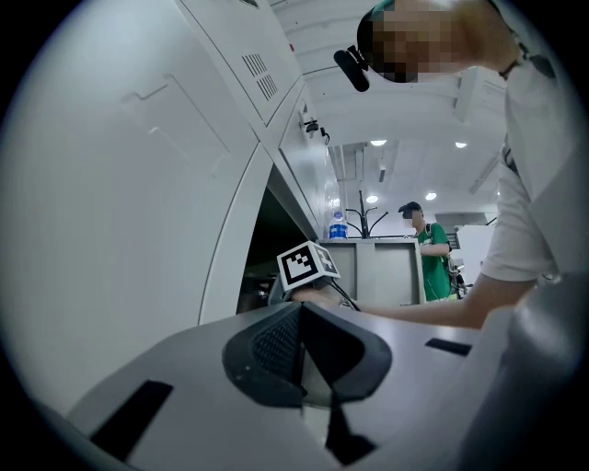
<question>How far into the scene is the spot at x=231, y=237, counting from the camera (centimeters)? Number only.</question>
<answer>9.3</answer>
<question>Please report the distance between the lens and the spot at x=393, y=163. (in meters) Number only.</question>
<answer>3.902</answer>
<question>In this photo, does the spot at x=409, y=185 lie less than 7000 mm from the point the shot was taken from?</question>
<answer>yes</answer>
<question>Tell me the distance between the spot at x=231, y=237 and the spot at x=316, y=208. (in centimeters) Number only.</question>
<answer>27.1</answer>
